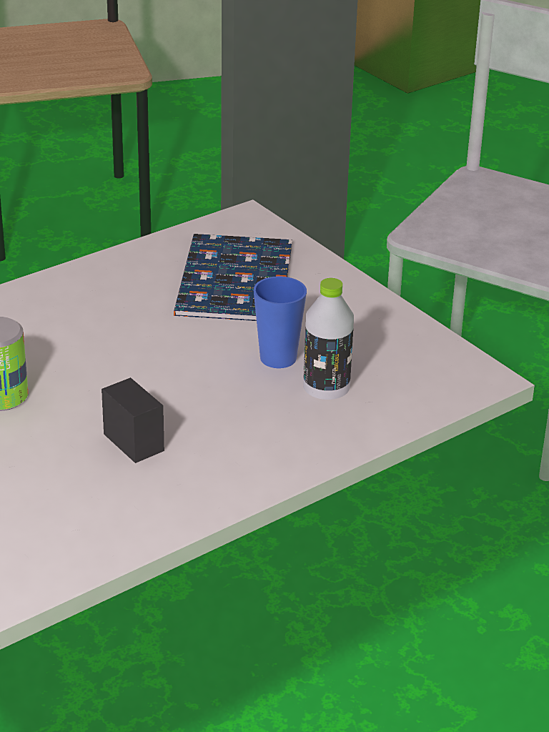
What's the camera's distance to the bottle seen at column 328, row 343? Measure in feet.
Answer:
6.9
What distance is the book seen at column 229, row 274 from the camera at? Measure in feet.
Answer:
7.9
does the camera sit more than 3 feet from the box seen at column 133, row 419
(Y/N)
Answer:
Y.
Is the cup seen at column 279, row 319 in excess of 5 feet from the lens? (Y/N)
Answer:
Y.
What's the depth to pixel column 269, row 499? Measure in feet.
Answer:
6.5
